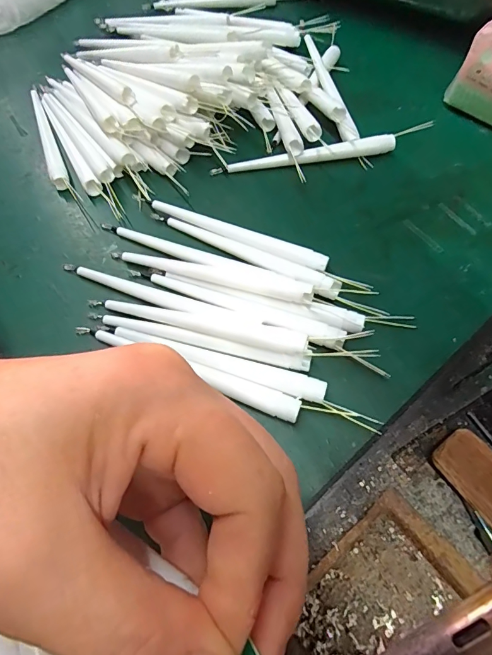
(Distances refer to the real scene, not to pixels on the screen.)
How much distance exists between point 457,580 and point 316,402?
3.32 inches

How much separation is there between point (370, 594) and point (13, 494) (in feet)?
0.472

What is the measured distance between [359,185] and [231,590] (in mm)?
243

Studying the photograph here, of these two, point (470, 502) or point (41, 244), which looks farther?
point (41, 244)

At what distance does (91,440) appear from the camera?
93mm

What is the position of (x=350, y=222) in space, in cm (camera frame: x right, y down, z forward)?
(6.6, -6.7, 25.0)

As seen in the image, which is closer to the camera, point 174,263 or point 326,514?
point 326,514

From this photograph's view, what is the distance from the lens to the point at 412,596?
6.42 inches

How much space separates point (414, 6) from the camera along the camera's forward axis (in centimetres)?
32.1

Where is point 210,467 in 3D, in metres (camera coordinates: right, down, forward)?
(-0.008, 0.032, 0.095)

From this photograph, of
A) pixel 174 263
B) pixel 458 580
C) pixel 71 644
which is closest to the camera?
pixel 71 644

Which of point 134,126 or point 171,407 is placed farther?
point 134,126

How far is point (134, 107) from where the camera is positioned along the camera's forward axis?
10.21 inches

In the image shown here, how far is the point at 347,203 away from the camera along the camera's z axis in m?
0.256

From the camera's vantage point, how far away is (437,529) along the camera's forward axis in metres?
0.166

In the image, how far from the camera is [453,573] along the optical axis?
158 mm

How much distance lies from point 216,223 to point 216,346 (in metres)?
0.079

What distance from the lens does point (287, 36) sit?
12.17 inches

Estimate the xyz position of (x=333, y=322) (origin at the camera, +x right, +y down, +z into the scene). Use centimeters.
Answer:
(4.6, -0.3, 20.8)

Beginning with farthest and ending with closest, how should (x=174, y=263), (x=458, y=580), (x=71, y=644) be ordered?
1. (x=174, y=263)
2. (x=458, y=580)
3. (x=71, y=644)

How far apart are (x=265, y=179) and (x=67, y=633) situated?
0.251 m

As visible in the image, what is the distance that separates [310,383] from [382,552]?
0.074m

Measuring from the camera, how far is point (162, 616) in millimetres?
90
